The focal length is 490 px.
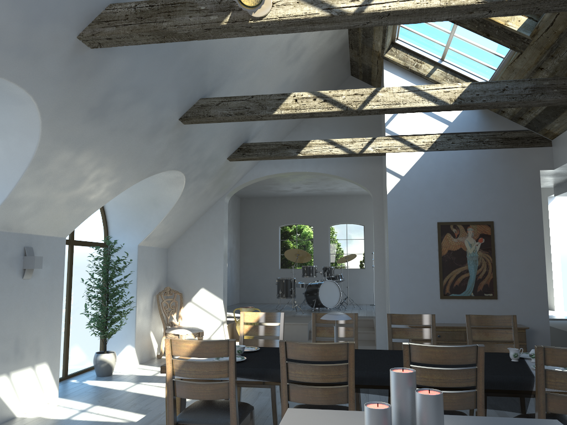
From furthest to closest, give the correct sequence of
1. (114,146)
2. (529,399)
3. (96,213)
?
(96,213)
(114,146)
(529,399)

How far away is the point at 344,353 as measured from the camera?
2.97 meters

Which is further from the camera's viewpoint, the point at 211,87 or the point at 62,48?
the point at 211,87

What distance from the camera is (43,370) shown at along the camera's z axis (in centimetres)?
526

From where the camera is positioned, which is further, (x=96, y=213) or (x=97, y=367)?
(x=96, y=213)

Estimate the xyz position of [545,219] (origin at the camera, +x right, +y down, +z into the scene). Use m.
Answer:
(6.02, 0.16, 11.28)

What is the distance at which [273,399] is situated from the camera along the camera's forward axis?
4.42 metres

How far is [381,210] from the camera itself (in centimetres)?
818

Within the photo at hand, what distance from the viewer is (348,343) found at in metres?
2.97

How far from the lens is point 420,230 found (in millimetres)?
6813

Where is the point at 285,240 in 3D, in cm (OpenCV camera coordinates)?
(5, 80, 1371)

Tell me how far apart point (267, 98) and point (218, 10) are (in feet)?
6.50

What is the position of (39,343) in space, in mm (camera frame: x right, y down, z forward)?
(-2587, 1395, 5208)

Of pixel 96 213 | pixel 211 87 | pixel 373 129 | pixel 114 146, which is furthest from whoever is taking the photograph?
pixel 373 129

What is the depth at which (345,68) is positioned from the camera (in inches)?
317

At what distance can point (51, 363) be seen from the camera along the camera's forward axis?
5394 mm

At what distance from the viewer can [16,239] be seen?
193 inches

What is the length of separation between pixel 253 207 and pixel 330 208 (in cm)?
215

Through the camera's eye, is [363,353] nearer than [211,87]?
Yes

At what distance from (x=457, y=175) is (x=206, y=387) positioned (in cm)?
499

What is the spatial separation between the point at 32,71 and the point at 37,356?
3.14m

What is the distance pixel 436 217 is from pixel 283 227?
287 inches

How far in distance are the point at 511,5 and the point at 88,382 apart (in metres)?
6.19
